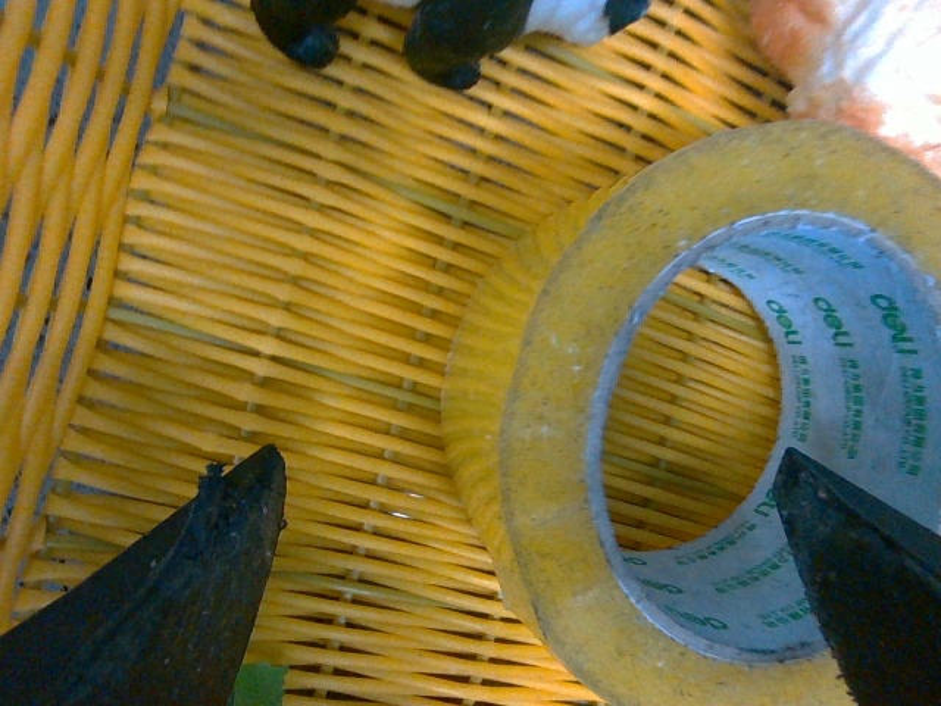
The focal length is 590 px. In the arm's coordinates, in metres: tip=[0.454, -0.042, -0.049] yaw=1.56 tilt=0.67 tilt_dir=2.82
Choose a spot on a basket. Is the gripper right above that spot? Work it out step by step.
Basket: at (250, 241)
Going straight down, the gripper lands at: (528, 468)
Gap right in the image ≈ -0.052 m
Gap up in the image ≈ 0.044 m
Image right, in the arm's axes = (cos(yaw), sin(yaw)) = (cos(1.56), sin(1.56)) = (0.011, 1.000)
Image up, in the arm's axes = (-sin(yaw), cos(yaw)) = (-1.000, 0.011)
Move = gap right × image right + gap up × image up = -0.052 × (0.011, 1.000) + 0.044 × (-1.000, 0.011) = (-0.045, -0.052) m
Goal = tip + move = (0.454, -0.042) + (-0.045, -0.052) = (0.409, -0.094) m
Length of the move = √((-0.045)² + (-0.052)²) = 0.069 m
Lined up (within 0.02 m)? 0.069 ≥ 0.02, so no
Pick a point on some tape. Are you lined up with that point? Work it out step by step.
Tape: at (809, 214)
Going straight down, the gripper lands at: (528, 468)
Gap right in the image ≈ 0.044 m
Gap up in the image ≈ 0.044 m
Image right, in the arm's axes = (cos(yaw), sin(yaw)) = (cos(1.56), sin(1.56)) = (0.011, 1.000)
Image up, in the arm's axes = (-sin(yaw), cos(yaw)) = (-1.000, 0.011)
Move = gap right × image right + gap up × image up = 0.044 × (0.011, 1.000) + 0.044 × (-1.000, 0.011) = (-0.044, 0.044) m
Goal = tip + move = (0.454, -0.042) + (-0.044, 0.044) = (0.410, 0.002) m
Length of the move = √((-0.044)² + 0.044²) = 0.062 m
Lined up (within 0.02 m)? 0.062 ≥ 0.02, so no
